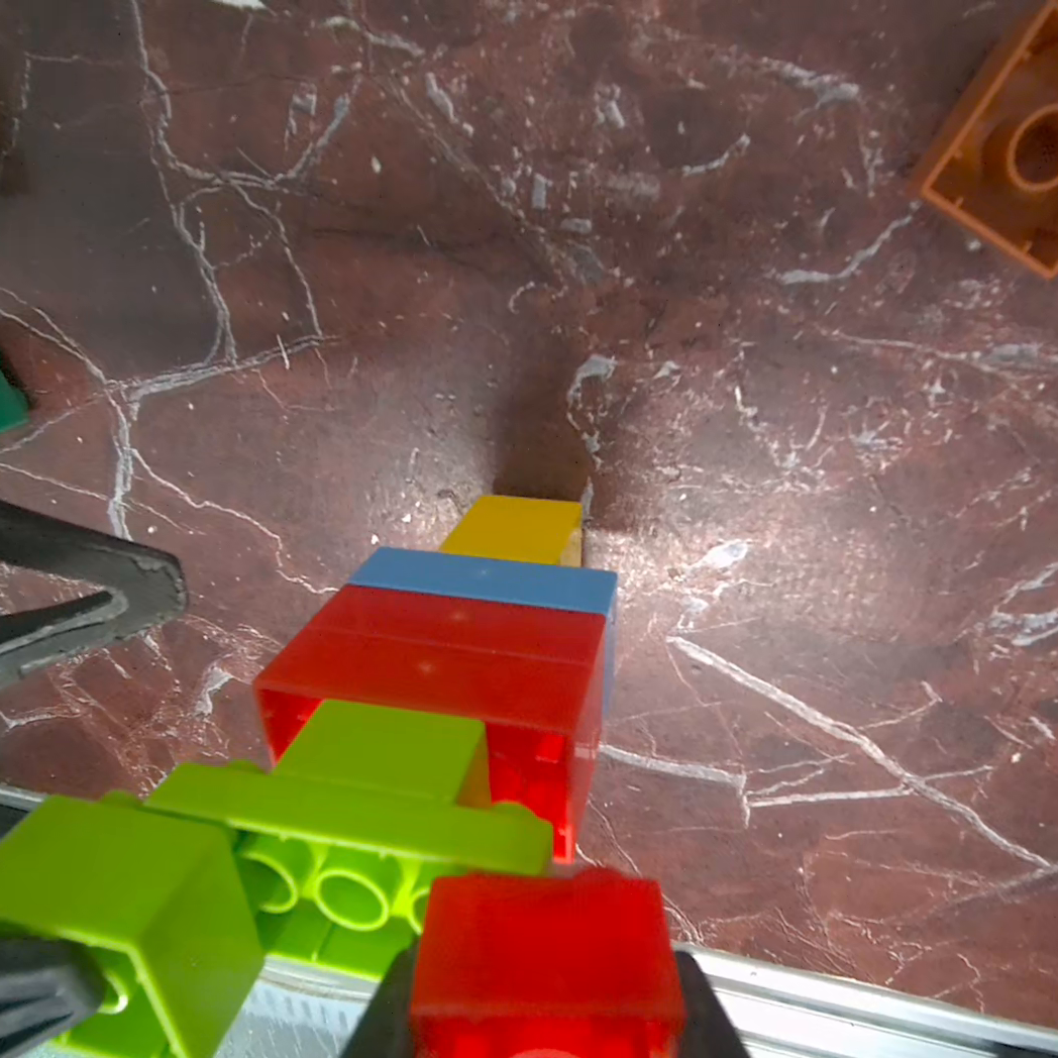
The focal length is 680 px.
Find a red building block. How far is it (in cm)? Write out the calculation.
Position in the image: (546, 1007)
Edges: (411, 1027), (682, 1027)
Apparent size = 682 - 411 = 271 px
True size ~ 3.1 cm
Depth = focal length * true size / apparent size = 680 * 3.1 / 271 = 7.8 cm
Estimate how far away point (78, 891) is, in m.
0.10
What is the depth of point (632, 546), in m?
0.21
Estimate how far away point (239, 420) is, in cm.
22.2
